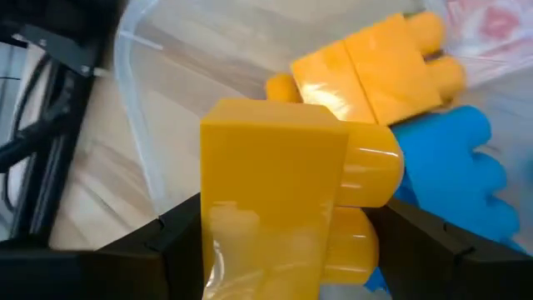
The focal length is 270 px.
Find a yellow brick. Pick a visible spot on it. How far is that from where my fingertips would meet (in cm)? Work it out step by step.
Where the fingertips would meet: at (293, 197), depth: about 10.9 cm
Yellow brick: at (275, 142), depth: about 6.9 cm
Forward = object depth - fingertip depth = 6.9 - 10.9 = -4.0 cm
Right of the fingertips: about -0.8 cm
Down from the fingertips: about -2.1 cm
Distance = sqrt(forward^2 + right^2 + down^2) = sqrt((-4.0)^2 + (-0.8)^2 + (-2.1)^2) = 4.6 cm
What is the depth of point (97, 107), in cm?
38.1
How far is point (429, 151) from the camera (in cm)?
15.6
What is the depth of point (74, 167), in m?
0.409
